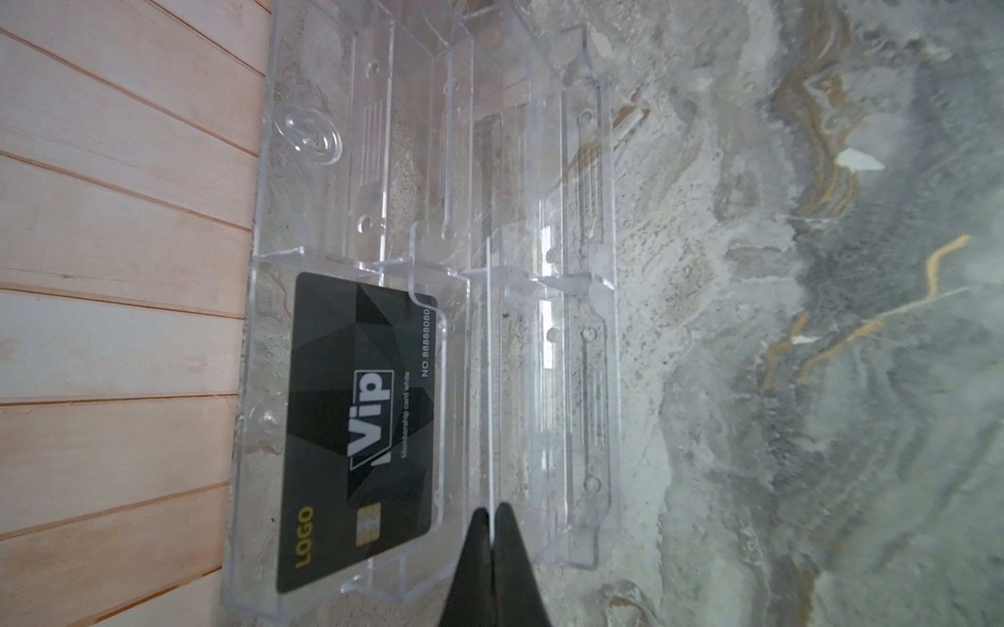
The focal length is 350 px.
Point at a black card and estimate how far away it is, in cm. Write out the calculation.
Position in the image: (357, 471)
Edges: (286, 432), (433, 441)
Size in the image = √((433 − 286)² + (441 − 432)²) = 147 px
Physical size ≈ 5.5 cm
Distance from the camera = focal length × physical size / size in the image = 350 × 5.5 / 147 = 13.1 cm
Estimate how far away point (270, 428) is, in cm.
25.8
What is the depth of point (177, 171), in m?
0.286
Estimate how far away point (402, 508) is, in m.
0.133
